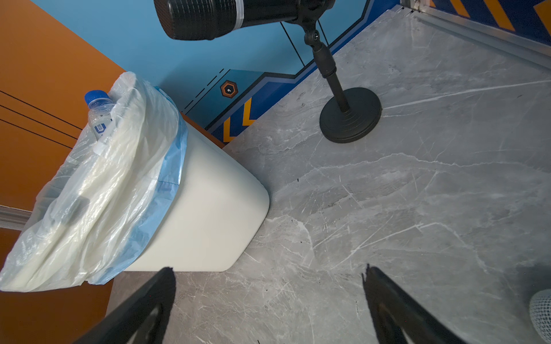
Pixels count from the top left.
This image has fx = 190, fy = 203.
Input: What is the full left/right, up/down, forward/back move of the jaws toward the black stand at (351, 112)? Round it.
Output: 16 cm to the right / 1 cm up / 30 cm forward.
Input: you're the gripper. is the black microphone at (192, 19) less than 12 cm from your fingertips? Return a boolean.
Output: False
Input: Exercise: find the lateral displacement from the fingertips to the blue cap. Round it.
Output: 28 cm to the left.
Input: How far does the TCP still need to travel forward to reach the level of the blue cap? Round it.
Output: 27 cm.
